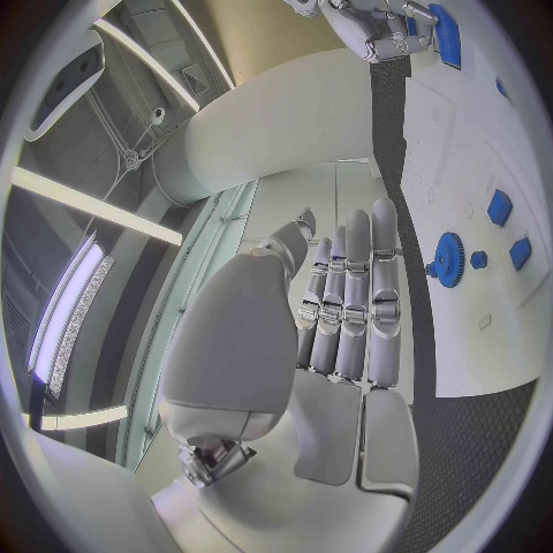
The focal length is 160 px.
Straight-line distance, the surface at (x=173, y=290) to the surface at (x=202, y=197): 95 centimetres.
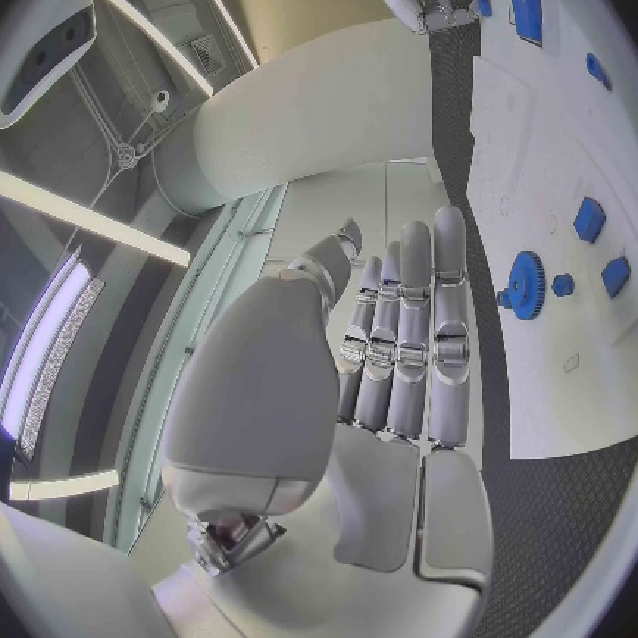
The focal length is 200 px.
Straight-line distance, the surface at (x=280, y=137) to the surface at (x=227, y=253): 127 centimetres.
